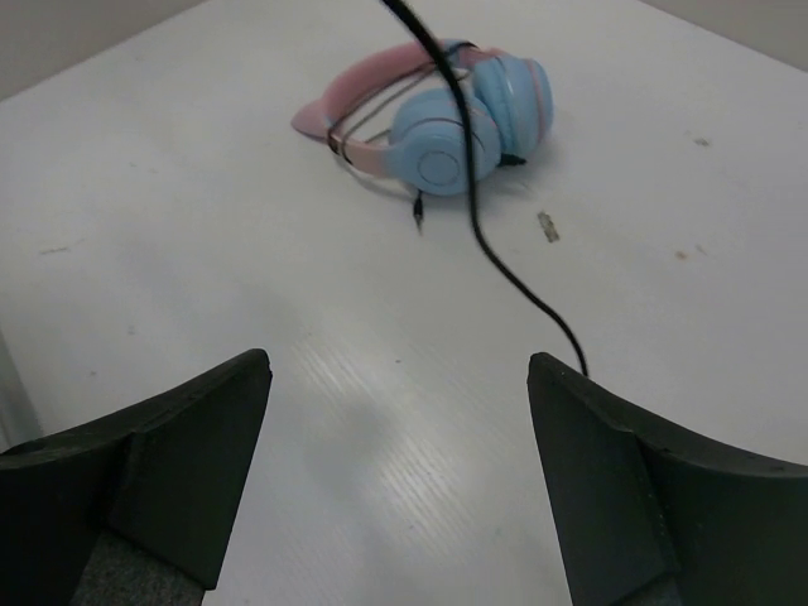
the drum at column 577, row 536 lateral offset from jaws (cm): Not in the image
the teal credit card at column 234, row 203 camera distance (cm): Not visible
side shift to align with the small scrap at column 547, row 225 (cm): 11.0 to the right
